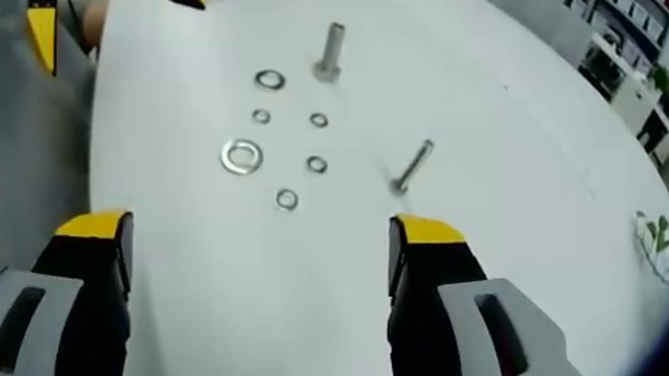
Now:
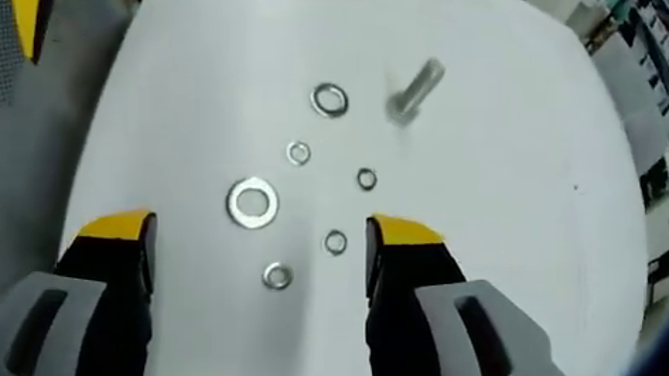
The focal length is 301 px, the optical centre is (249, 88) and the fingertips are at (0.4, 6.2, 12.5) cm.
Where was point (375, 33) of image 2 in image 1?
[288, 31]
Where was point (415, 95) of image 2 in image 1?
[331, 56]
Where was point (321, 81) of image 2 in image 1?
[259, 70]
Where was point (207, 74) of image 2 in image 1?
[171, 85]
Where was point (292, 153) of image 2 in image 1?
[255, 117]
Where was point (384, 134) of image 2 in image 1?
[320, 91]
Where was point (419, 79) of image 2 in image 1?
[329, 43]
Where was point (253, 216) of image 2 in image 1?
[245, 164]
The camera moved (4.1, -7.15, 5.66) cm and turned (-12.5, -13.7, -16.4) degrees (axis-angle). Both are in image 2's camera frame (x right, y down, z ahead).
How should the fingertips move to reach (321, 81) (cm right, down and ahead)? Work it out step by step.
In image 1: (259, 70)
Lens distortion: small
Corrected for the turn = (259, 70) rotated by (12.5, 13.7, 16.4) degrees = (349, 15)
Shift in y = 15 - 81 = -66 px
Pixels from centre = 15 - 88 = -73 px
Depth = (focal length × move down - pixels from centre × move ahead) / shift = (301 × (-7.15) - (-73) × 5.66) / (-66) = (-2152.15 - (-413.18)) / (-66) = -1738.97 / (-66) = 26.3 cm
Right of the camera ≈ 6.5 cm
Down from the camera ≈ -0.7 cm
From the fingertips = (right, down, depth) - fingertips = (6.5, -0.7, 26.3) - (0.4, 6.2, 12.5) = (6.1, -6.9, 13.8) cm
Between the fingers? no
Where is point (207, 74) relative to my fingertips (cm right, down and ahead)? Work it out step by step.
In image 1: (171, 85)
Lens distortion: small
Corrected for the turn = (171, 85) rotated by (12.5, 13.7, 16.4) degrees = (256, 8)
Shift in y = 8 - 74 = -66 px
Pixels from centre = 8 - 88 = -80 px
Depth = (focal length × move down - pixels from centre × move ahead) / shift = (301 × (-7.15) - (-80) × 5.66) / (-66) = (-2152.15 - (-452.8)) / (-66) = -1699.35 / (-66) = 25.7 cm
Right of the camera = (x - centre x) × depth / focal length = (207 - 249) × 25.7 / 301 = -3.6 cm
Down from the camera = (y - centre y) × depth / focal length = (74 - 88) × 25.7 / 301 = -1.2 cm
From the fingertips = (right, down, depth) - fingertips = (-3.6, -1.2, 25.7) - (0.4, 6.2, 12.5) = (-4.0, -7.4, 13.2) cm
Between the fingers? no
